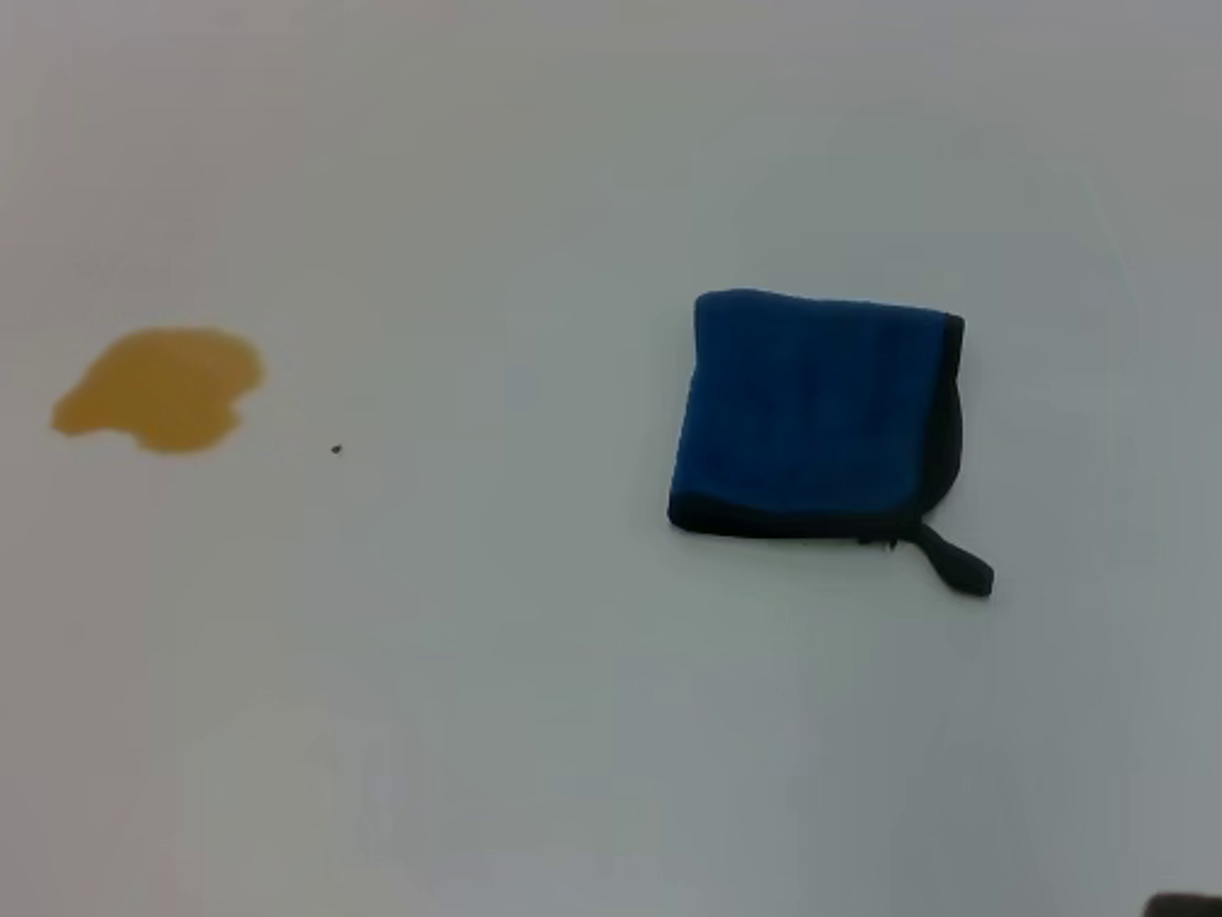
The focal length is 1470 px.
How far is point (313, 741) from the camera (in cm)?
51.7
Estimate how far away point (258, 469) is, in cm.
57.8
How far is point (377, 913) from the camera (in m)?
0.48
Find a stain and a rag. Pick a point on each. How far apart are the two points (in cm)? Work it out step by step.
Stain: pixel (158, 389), depth ≈ 59.9 cm
Rag: pixel (813, 411), depth ≈ 57.4 cm
Difference in the image plane ≈ 26.3 cm
Depth difference = 59.9 − 57.4 = 2.5 cm
Total distance = √(difference in the image plane² + depth difference²) = √(26.3² + 2.5²) = 26.4 cm
